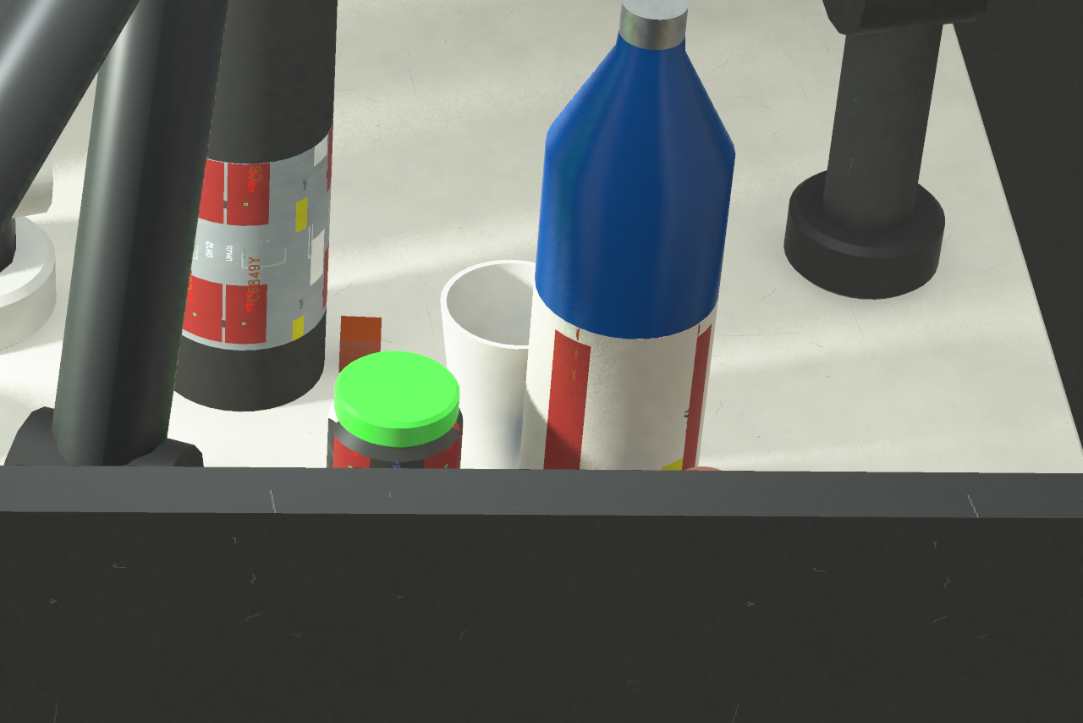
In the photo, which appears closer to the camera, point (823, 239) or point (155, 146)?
point (155, 146)

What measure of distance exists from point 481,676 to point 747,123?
3.574 feet

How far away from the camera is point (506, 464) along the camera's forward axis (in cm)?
178.5

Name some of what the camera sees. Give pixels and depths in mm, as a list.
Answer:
- cube (358, 339): 1833 mm

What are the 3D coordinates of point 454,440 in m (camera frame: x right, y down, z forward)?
(-0.041, 0.038, 1.668)

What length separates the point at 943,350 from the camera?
189.5 centimetres

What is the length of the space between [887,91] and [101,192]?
512 mm

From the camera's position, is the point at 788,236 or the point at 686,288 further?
the point at 788,236

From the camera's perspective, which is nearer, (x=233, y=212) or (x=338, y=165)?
(x=233, y=212)

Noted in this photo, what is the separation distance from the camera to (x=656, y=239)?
62.66 inches

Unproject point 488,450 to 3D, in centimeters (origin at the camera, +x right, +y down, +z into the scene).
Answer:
(-2.7, 4.5, 178.0)

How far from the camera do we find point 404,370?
1.676m

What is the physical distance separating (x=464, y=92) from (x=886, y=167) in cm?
29.5

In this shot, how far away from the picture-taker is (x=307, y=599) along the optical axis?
0.983 m

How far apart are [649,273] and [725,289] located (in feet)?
1.074

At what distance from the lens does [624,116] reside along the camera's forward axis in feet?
5.162

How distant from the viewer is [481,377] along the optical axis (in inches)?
68.72

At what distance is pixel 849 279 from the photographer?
6.288ft
